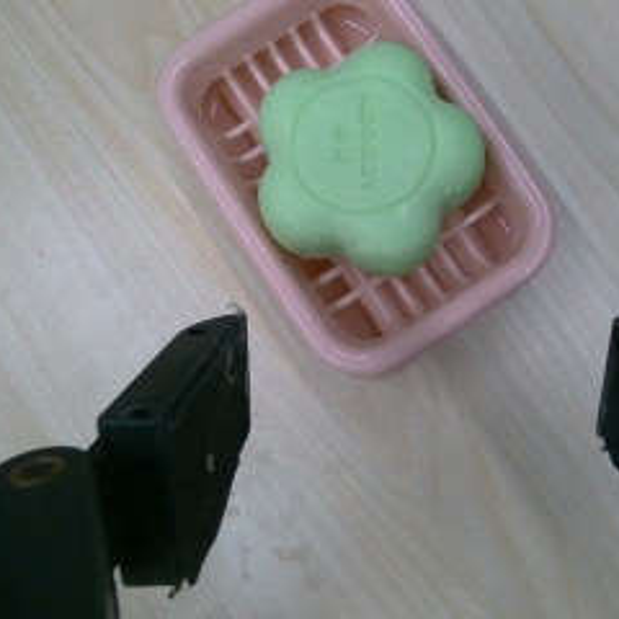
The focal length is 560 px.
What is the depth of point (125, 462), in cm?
6.6
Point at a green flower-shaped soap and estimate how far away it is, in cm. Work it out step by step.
Position in the image: (370, 156)
Edges: (280, 80), (440, 241)
Span in the image = √((440 - 280)² + (241 - 80)²) = 227 px
Physical span ≈ 6.4 cm
Distance from the camera = focal length × physical span / span in the image = 560 × 6.4 / 227 = 15.8 cm
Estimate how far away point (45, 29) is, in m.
0.212
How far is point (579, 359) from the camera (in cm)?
19.4
